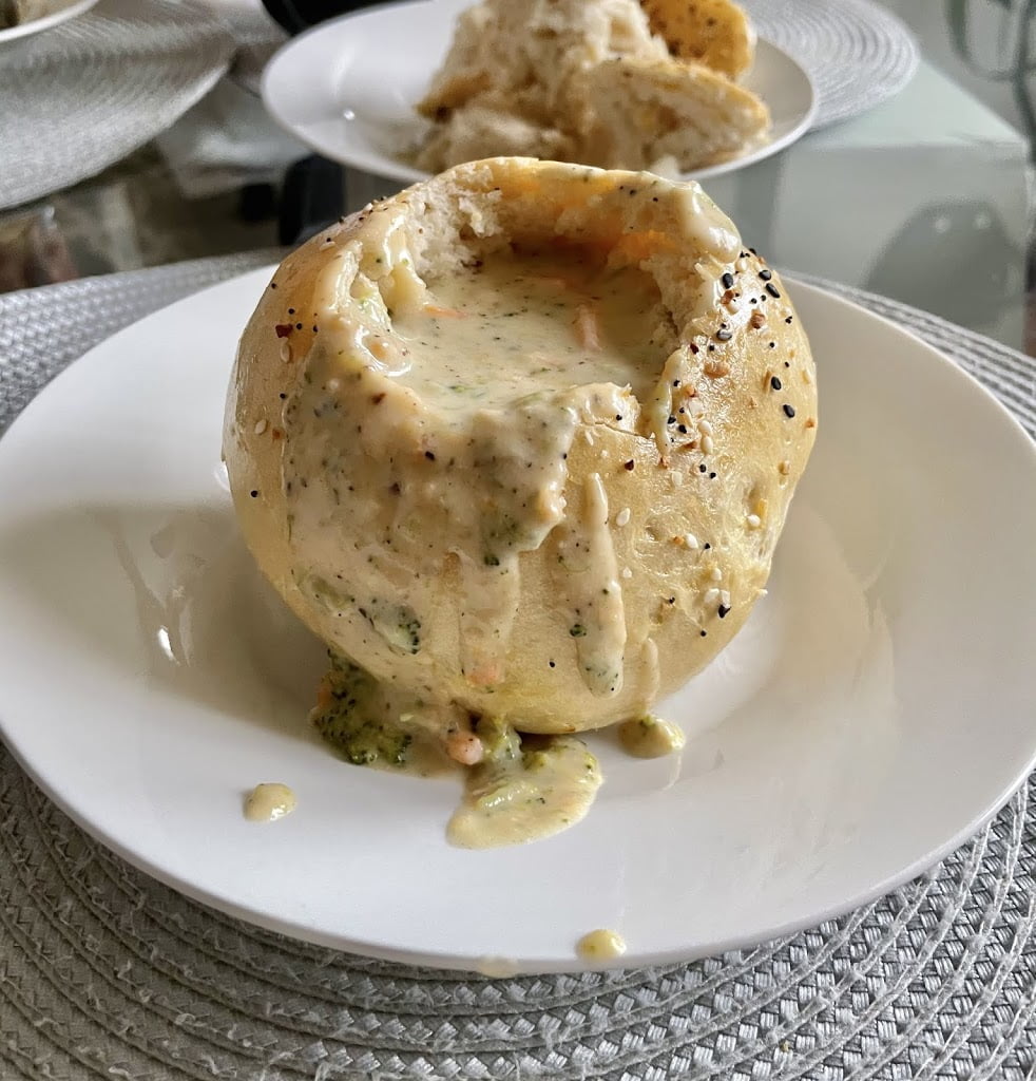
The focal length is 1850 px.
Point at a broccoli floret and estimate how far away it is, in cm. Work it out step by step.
Location: (358, 718)
Opposite edges: (330, 655), (389, 764)
Size in pixels = sqrt((389 - 330)^2 + (764 - 655)^2) = 124 px
Physical size ≈ 2.4 cm
Distance from the camera = focal length * physical size / size in pixels = 1850 * 2.4 / 124 = 35.8 cm
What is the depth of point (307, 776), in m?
0.338
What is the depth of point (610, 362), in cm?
36.0
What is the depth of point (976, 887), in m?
0.345
